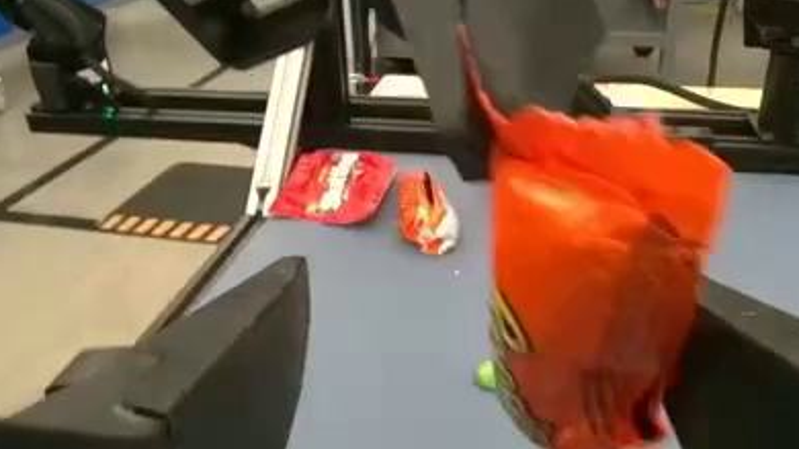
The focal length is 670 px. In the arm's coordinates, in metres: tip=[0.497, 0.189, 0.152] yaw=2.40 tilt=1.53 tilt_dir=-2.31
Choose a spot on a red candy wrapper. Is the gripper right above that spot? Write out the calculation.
Red candy wrapper: at (334, 191)
Spot straight below the gripper: (482, 280)
Offset right in the picture ≈ -0.075 m
Offset up in the picture ≈ 0.310 m
Picture right, in the arm's axes = (cos(yaw), sin(yaw)) = (cos(2.40), sin(2.40)) = (-0.737, 0.675)
Picture up, in the arm's axes = (-sin(yaw), cos(yaw)) = (-0.675, -0.737)
Move = offset right × picture right + offset up × picture up = -0.075 × (-0.737, 0.675) + 0.310 × (-0.675, -0.737) = (-0.154, -0.279) m
New position = tip + move = (0.497, 0.189) + (-0.154, -0.279) = (0.343, -0.090) m
Length of the move = √((-0.154)² + (-0.279)²) = 0.319 m
Lined up (within 0.02 m)? 0.319 ≥ 0.02, so no
